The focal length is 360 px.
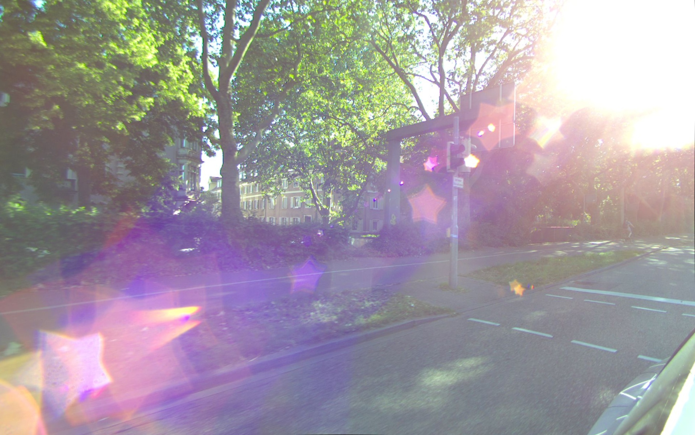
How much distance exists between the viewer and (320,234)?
36.0 feet

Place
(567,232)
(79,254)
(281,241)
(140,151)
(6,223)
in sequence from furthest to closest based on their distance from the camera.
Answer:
(567,232), (140,151), (281,241), (79,254), (6,223)

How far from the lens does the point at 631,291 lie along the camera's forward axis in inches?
308

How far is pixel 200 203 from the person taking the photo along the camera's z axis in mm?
8759

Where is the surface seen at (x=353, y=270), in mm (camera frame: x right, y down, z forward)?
(260, 1382, 9110)

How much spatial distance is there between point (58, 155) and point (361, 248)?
709 inches

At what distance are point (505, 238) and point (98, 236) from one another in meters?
16.5

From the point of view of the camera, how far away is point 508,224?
19304 mm

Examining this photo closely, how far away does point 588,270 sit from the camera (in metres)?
10.5

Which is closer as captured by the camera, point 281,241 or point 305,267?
point 305,267

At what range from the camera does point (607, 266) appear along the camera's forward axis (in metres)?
12.0

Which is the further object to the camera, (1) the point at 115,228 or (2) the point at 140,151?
(2) the point at 140,151

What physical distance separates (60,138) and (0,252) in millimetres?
12500

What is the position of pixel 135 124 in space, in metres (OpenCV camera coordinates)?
(-11.58, -4.74, 20.02)

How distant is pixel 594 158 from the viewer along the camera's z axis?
25307 millimetres

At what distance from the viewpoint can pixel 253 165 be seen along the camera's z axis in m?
33.6

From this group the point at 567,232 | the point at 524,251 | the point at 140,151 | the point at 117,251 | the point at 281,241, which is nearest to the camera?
the point at 117,251

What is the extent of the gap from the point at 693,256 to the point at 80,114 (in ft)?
83.8

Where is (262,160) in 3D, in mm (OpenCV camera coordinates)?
(-7921, -4989, 35350)

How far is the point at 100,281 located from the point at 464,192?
14.7 metres

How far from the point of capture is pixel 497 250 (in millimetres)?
15321

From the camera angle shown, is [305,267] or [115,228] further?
[305,267]

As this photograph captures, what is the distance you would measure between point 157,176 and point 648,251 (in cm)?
2556
